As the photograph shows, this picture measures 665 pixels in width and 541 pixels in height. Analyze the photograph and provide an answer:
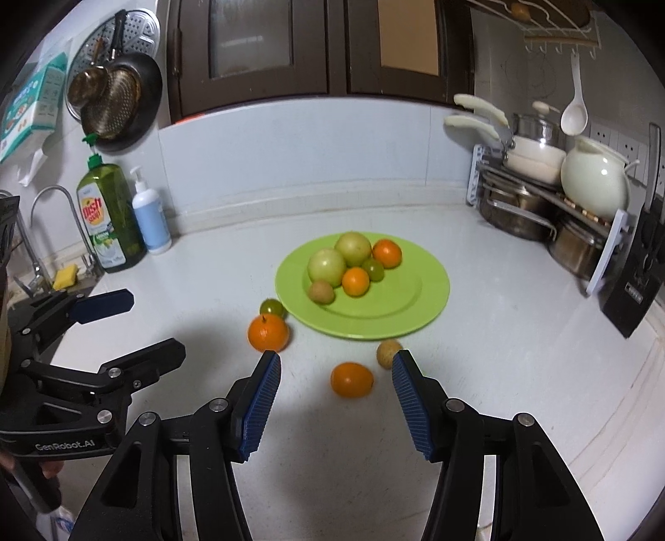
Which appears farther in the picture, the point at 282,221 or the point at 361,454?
the point at 282,221

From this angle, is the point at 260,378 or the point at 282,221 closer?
the point at 260,378

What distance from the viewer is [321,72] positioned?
1.347 ft

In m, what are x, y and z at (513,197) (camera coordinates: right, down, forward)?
(0.361, -0.180, 0.406)

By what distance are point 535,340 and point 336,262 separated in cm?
26.7

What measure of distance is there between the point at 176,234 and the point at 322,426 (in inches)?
20.18

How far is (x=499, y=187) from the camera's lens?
42.5cm

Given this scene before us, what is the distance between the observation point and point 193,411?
0.187 m

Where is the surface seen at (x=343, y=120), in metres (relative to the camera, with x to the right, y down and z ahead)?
(0.014, -0.334, 0.436)

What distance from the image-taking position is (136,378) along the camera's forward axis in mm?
89

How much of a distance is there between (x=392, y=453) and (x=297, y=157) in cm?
50.8

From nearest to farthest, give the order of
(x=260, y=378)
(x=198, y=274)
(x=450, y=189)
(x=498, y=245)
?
(x=260, y=378) → (x=198, y=274) → (x=498, y=245) → (x=450, y=189)

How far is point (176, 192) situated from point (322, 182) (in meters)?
0.323

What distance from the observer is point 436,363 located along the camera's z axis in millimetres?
228

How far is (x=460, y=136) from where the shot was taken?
486 mm

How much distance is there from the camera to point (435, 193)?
0.557m

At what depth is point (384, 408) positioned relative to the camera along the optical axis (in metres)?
0.195
